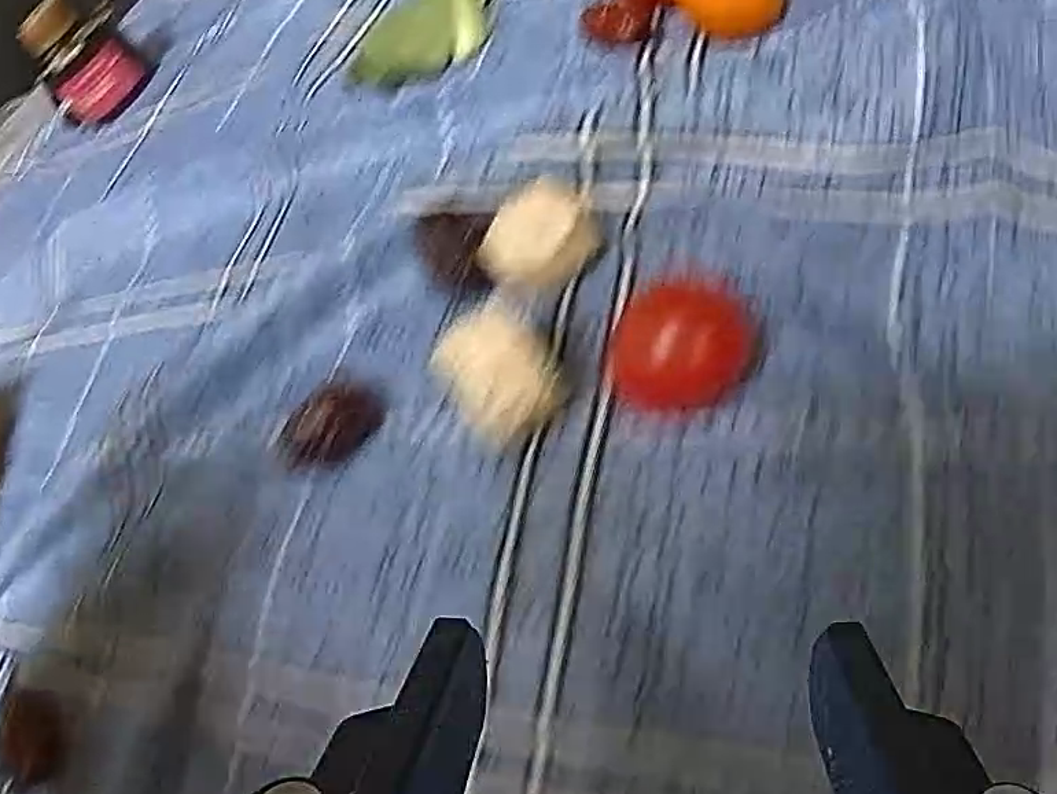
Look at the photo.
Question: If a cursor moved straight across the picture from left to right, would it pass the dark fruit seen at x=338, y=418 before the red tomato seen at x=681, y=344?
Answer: yes

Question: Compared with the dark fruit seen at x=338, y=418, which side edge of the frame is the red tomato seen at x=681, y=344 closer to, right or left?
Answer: right

